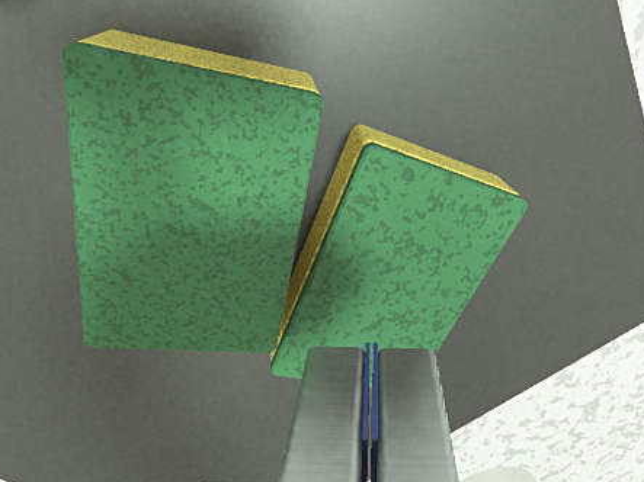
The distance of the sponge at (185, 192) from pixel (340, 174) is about 6 centimeters.
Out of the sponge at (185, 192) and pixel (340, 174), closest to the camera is the sponge at (185, 192).
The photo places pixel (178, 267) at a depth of 16 centimeters.
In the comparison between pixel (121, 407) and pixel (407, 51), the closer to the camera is pixel (407, 51).
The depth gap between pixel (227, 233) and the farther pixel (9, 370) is 7 centimeters.
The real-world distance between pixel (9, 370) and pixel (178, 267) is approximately 12 centimeters.
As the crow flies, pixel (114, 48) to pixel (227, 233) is 6 centimeters.
